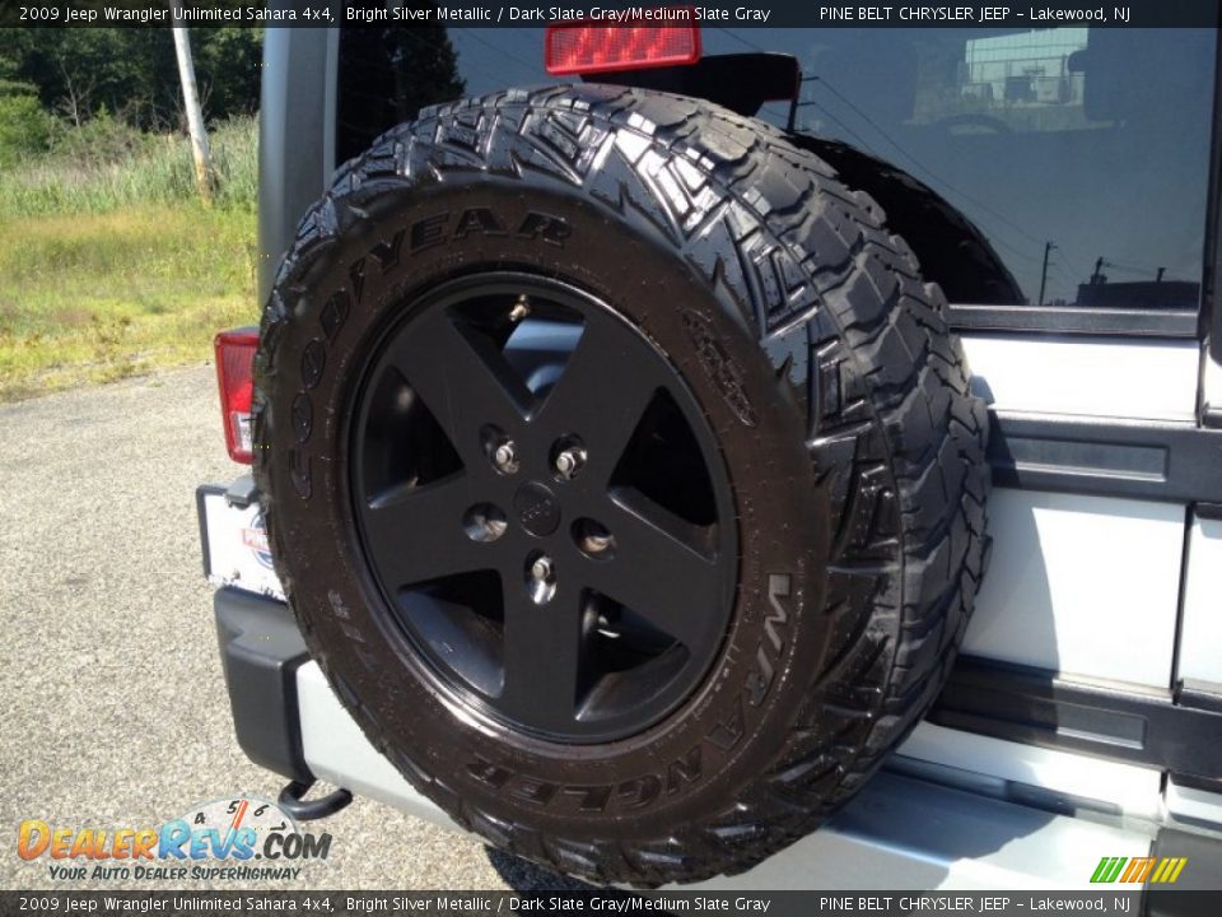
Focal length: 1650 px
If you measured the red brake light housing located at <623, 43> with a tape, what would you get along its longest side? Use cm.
16 centimetres.
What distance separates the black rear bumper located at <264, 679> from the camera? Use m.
1.94 metres.
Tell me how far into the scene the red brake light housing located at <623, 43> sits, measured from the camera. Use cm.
164 centimetres.
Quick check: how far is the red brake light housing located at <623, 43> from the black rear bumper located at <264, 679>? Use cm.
85 centimetres.
